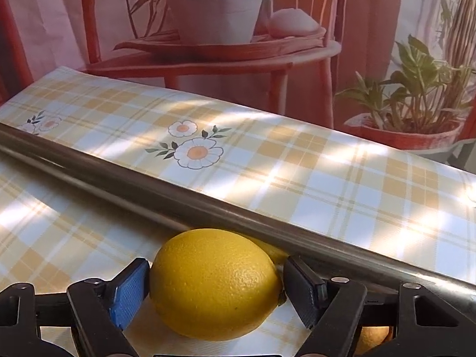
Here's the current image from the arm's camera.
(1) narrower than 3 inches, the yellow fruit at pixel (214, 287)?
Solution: yes
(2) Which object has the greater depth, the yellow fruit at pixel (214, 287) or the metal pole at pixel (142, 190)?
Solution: metal pole
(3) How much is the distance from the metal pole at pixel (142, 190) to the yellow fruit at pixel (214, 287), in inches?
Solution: 4.1
